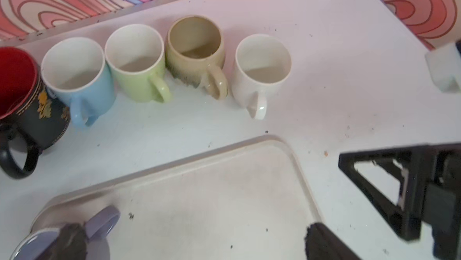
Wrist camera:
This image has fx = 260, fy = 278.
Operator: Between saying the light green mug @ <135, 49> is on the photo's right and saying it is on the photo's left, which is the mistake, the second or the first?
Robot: the first
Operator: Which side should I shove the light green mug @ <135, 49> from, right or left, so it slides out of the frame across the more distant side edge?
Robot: left
